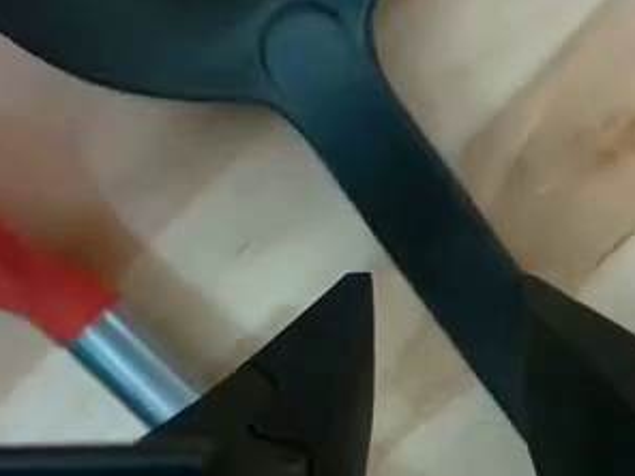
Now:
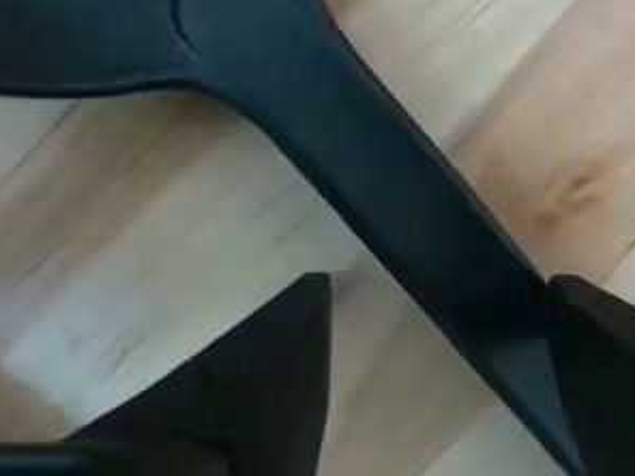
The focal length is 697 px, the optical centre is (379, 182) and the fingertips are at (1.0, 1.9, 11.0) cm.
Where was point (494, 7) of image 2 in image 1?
out of view
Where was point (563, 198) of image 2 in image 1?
[620, 138]
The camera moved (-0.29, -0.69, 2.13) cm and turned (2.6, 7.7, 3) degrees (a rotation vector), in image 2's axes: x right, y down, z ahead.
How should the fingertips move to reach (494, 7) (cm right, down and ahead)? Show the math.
In image 1: out of view, so can't triangulate
Depth ~ 10.2 cm
Right of the camera = (x - centre x) * depth / focal length = (494 - 379) * 10.2 / 697 = 1.7 cm
Down from the camera = (y - centre y) * depth / focal length = (7 - 182) * 10.2 / 697 = -2.6 cm
Offset = (right, down, depth) - fingertips = (1.7, -2.6, 10.2) - (1.0, 1.9, 11.0) = (0.7, -4.5, -0.8) cm
Would closing now pinch that exact spot? no
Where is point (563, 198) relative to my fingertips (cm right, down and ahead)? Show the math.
In image 1: (620, 138)
Lens distortion: small
Corrected for the turn = (620, 138) rotated by (-2.6, -7.7, -3) degrees = (517, 161)
Parallax in x = 517 - 563 = -46 px
Pixels from centre = 517 - 379 = 138 px
Depth = (focal length * move right - pixels from centre * move ahead) / parallax = (697 * (-0.29) - 138 * 2.13) / (-46) = (-202.13 - 293.94) / (-46) = -496.07 / (-46) = 10.8 cm
Right of the camera = (x - centre x) * depth / focal length = (563 - 379) * 10.8 / 697 = 2.9 cm
Down from the camera = (y - centre y) * depth / focal length = (198 - 182) * 10.8 / 697 = 0.2 cm
Offset = (right, down, depth) - fingertips = (2.9, 0.2, 10.8) - (1.0, 1.9, 11.0) = (1.9, -1.7, -0.2) cm
Would closing now pinch that exact spot? maybe
